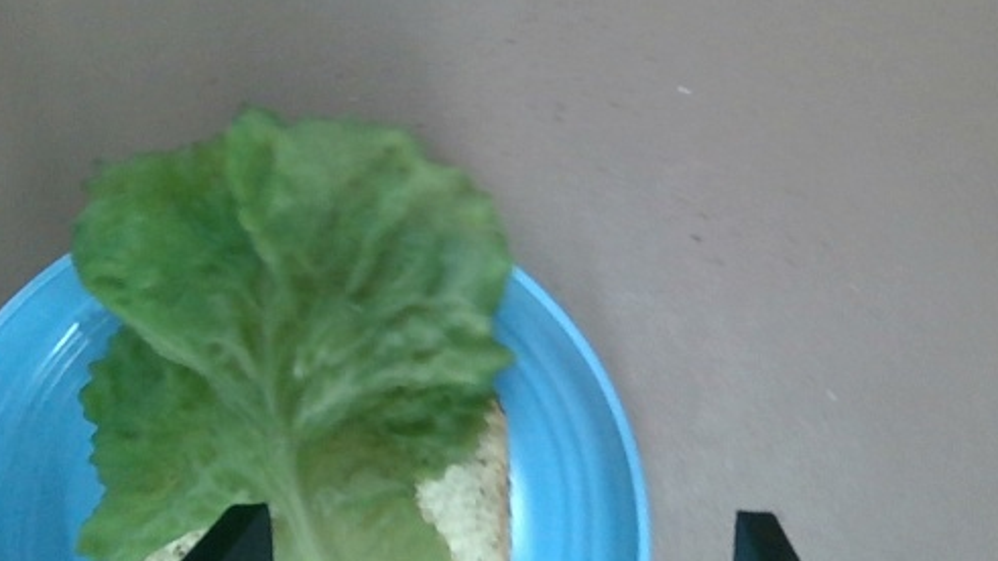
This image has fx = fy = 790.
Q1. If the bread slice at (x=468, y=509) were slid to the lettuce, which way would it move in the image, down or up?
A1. Up

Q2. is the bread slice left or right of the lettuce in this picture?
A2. Right

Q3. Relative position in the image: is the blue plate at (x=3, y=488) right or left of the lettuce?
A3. Left

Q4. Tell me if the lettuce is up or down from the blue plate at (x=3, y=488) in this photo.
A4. Up

